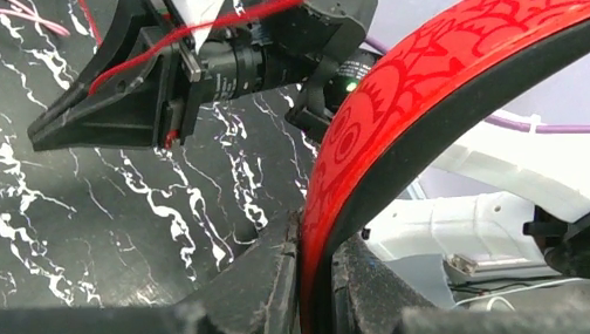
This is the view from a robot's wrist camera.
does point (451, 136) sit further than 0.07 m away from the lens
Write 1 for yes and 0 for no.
1
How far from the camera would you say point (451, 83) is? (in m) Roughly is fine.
0.09 m or so.
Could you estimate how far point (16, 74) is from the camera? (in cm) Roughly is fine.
I'd estimate 54 cm.
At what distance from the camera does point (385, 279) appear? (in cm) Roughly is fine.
9 cm or so.
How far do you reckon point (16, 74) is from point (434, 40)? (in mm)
Around 549 mm, point to point.
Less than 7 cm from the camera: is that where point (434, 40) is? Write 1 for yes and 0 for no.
0
